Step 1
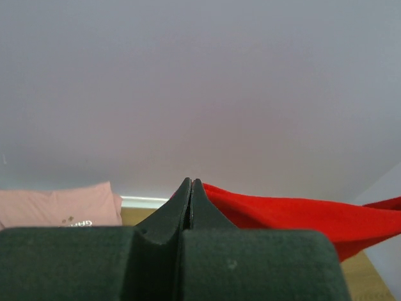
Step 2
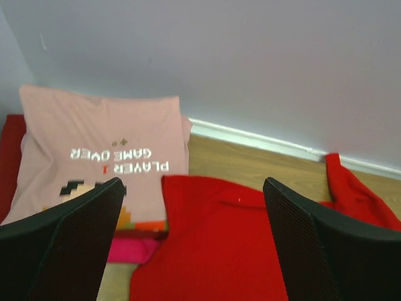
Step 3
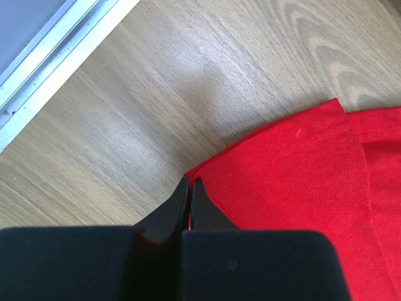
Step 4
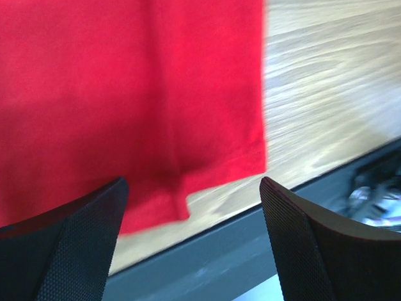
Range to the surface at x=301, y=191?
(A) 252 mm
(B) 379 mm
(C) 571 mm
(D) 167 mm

A

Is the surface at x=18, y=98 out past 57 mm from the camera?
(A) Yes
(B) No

A

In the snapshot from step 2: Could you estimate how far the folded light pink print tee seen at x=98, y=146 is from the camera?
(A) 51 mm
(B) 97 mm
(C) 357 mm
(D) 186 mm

C

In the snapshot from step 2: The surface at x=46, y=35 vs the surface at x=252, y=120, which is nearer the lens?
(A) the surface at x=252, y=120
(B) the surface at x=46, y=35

B

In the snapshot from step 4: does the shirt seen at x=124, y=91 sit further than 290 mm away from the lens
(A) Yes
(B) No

B

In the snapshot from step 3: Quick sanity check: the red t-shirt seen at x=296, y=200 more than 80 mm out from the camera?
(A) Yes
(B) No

A

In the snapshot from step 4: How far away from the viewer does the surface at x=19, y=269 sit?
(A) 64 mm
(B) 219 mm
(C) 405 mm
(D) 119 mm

A

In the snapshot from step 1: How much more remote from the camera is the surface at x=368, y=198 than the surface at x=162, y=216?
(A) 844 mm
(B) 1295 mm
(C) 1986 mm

A

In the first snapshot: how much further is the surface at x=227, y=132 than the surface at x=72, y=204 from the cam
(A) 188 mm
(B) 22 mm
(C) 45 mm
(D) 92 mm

D

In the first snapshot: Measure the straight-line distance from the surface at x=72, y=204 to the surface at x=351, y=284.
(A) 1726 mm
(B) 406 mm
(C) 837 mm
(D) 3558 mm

C

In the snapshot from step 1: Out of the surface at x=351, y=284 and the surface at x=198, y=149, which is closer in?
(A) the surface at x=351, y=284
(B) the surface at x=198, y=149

B

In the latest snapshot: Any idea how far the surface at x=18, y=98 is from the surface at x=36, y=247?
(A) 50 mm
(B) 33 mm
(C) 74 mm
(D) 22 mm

C

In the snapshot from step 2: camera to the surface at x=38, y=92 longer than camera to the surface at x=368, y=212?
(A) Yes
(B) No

B

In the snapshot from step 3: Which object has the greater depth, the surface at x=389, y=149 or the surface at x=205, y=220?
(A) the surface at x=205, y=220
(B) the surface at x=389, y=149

B

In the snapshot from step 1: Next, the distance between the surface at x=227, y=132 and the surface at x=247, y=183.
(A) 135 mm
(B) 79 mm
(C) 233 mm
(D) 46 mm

C

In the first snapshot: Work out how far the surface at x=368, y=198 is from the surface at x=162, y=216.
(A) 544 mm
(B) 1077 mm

B

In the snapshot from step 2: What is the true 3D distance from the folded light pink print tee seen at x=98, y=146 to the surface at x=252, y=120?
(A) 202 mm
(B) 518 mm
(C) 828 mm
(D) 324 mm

D

